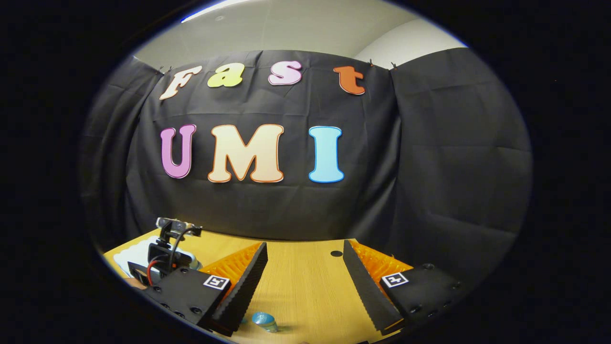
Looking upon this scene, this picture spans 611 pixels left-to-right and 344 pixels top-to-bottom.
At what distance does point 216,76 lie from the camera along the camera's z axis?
63.0 centimetres

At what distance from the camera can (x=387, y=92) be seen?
32.21 inches

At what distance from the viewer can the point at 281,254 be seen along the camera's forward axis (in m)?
0.59

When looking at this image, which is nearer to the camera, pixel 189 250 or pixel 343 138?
pixel 189 250

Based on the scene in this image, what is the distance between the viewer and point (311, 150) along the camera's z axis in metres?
0.73

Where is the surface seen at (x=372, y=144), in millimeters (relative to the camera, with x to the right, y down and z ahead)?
(378, -203, 785)

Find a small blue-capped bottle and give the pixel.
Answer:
[265, 321]

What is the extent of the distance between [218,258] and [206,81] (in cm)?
108.4

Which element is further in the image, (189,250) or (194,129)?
(194,129)

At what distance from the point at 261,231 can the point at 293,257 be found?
0.747ft

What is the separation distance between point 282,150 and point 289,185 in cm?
18.9

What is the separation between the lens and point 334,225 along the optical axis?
0.77 m

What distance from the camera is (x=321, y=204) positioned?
29.11 inches

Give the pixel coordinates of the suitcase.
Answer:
(136, 255)

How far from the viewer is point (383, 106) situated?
0.81m

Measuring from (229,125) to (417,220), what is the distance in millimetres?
1162

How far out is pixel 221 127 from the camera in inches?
25.23

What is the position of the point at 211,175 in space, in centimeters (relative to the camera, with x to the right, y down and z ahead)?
(-44.7, -0.5, 63.9)
